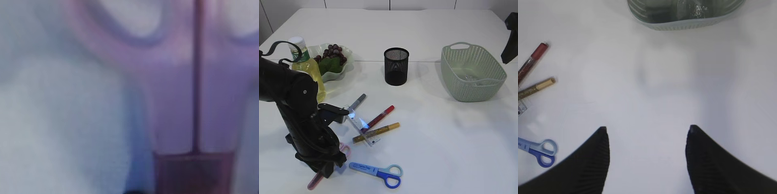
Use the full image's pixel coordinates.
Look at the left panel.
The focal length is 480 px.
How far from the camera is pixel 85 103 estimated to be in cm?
11.2

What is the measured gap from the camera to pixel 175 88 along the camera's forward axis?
10.0 centimetres

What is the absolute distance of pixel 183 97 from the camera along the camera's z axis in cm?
10.1

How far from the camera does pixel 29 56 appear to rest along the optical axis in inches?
4.23

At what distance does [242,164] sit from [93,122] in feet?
0.127

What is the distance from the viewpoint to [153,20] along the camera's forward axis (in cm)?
10.2

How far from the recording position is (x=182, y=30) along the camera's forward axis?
0.096m

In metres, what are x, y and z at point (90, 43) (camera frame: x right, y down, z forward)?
(-0.008, -0.011, 0.101)

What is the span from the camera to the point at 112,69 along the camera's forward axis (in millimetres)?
108

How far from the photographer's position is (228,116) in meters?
0.104

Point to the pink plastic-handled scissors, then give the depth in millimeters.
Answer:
(193, 124), 105 millimeters

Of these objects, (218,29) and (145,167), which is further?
(145,167)

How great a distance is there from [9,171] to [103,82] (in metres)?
0.033

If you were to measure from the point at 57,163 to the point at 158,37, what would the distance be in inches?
1.62

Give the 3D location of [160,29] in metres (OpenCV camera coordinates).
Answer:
(0.007, -0.014, 0.100)

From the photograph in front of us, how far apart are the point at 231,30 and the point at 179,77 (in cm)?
1.6

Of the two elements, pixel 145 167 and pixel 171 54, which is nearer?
pixel 171 54
